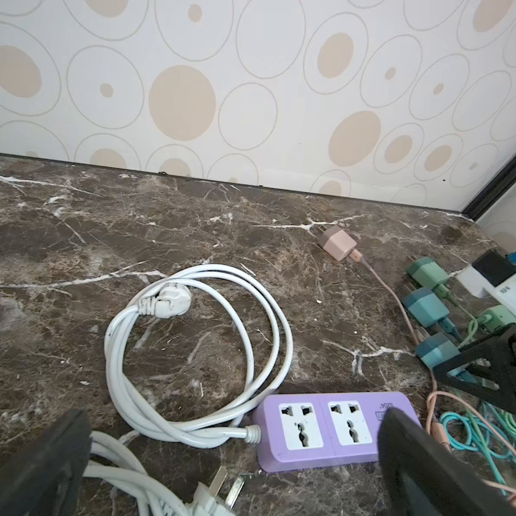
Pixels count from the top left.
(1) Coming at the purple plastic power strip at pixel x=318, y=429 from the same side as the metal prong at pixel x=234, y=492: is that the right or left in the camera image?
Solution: Left
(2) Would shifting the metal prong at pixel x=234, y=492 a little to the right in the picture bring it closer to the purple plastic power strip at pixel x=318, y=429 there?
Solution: Yes
